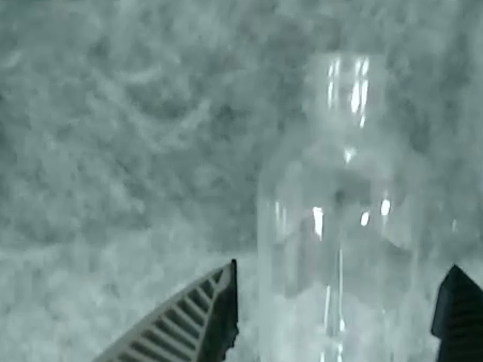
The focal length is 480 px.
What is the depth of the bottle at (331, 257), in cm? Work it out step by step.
Physical span ≈ 4.5 cm
Edge pixels: (259, 257), (416, 259)
Span in the image = sqrt((416 - 259)^2 + (259 - 257)^2) = 157 px
Distance = focal length * physical span / span in the image = 480 * 4.5 / 157 = 13.8 cm
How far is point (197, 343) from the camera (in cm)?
9.8
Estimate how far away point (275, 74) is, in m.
0.11
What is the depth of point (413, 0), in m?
0.11
